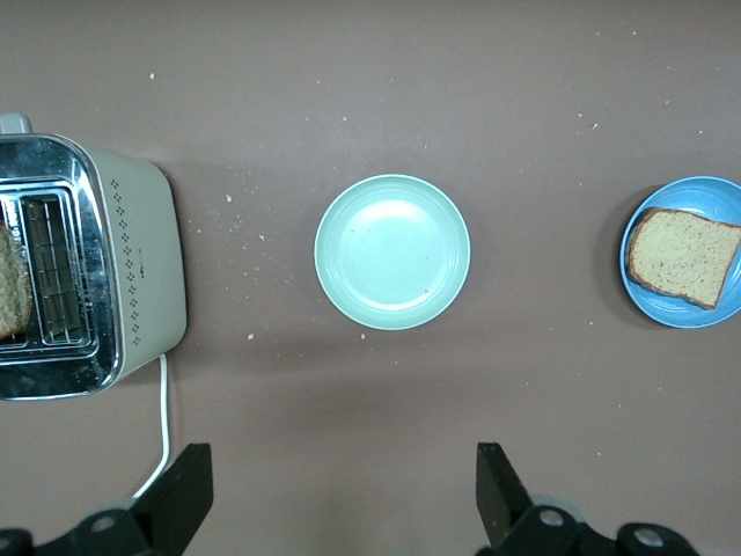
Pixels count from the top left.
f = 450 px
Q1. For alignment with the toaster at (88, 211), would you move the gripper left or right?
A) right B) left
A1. B) left

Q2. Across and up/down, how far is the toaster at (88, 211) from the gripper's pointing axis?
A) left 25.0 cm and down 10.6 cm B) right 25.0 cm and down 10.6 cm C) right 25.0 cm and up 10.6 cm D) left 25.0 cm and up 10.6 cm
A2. D) left 25.0 cm and up 10.6 cm

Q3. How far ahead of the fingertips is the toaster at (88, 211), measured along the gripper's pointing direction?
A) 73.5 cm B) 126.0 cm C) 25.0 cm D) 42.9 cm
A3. C) 25.0 cm

